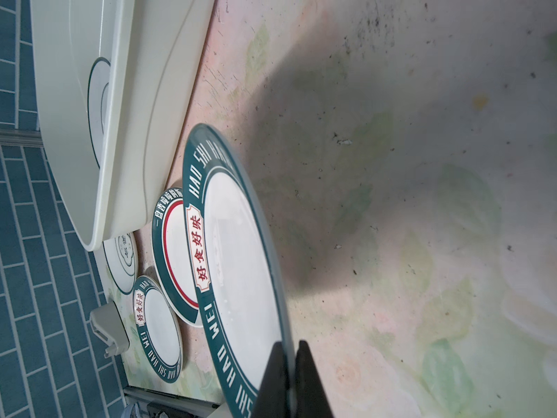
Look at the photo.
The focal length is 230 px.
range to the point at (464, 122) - 13.5 cm.
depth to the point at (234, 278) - 16.6 cm.
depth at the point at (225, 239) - 16.5 cm.
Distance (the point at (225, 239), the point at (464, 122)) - 16.2 cm.
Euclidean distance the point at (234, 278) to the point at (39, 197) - 85.4 cm.
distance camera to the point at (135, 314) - 47.1 cm.
